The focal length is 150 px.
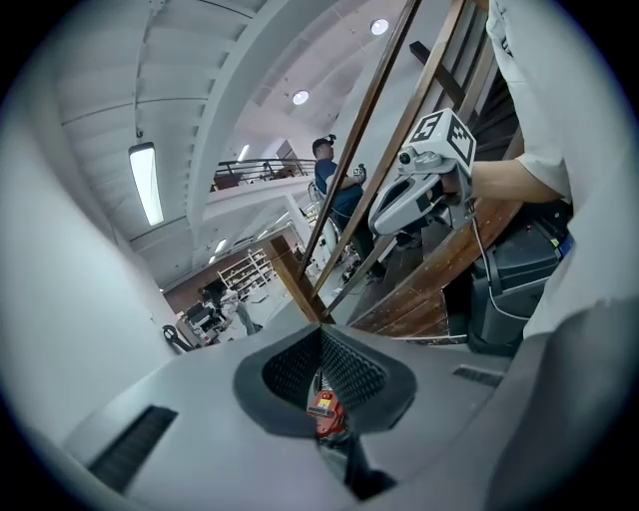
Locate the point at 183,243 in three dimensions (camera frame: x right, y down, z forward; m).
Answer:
(-3.471, -0.228, 3.048)

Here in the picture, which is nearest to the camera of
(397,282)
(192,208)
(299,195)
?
(397,282)

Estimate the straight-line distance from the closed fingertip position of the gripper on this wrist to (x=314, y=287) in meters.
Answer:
1.134

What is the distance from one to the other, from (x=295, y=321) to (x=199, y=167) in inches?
101.44

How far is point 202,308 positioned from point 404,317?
569.8 cm

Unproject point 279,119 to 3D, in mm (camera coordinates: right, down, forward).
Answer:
(-1459, -4746, 4241)

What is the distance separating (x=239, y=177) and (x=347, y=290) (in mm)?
4006

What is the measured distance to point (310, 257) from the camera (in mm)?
1106

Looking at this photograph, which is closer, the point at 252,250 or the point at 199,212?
the point at 199,212

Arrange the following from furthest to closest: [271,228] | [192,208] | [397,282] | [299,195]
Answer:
[271,228] → [299,195] → [192,208] → [397,282]

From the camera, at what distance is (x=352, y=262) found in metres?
3.048

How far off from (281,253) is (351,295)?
1.588 m

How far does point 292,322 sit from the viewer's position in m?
2.451

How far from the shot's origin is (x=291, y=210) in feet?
13.596

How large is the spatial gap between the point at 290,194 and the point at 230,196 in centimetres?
177.2

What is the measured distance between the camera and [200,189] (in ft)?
5.076

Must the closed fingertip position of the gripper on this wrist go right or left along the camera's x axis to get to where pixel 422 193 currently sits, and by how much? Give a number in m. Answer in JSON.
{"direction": "right", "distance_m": 0.115}

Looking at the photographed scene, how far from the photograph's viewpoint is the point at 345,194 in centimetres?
135.2

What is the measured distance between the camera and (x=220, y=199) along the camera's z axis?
258.8 centimetres

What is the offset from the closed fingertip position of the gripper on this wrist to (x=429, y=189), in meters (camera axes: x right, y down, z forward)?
(0.126, -0.130, 0.042)

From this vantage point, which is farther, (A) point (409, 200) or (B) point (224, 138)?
(B) point (224, 138)

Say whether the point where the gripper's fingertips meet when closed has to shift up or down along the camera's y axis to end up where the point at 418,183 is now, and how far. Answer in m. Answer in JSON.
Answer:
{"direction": "up", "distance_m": 0.142}

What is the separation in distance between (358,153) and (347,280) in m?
2.121

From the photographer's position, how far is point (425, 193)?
0.500ft

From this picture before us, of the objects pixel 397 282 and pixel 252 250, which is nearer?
pixel 397 282

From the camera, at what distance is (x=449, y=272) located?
67.9cm

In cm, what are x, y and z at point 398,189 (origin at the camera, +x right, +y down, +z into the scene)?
(11.8, -9.4, 20.1)
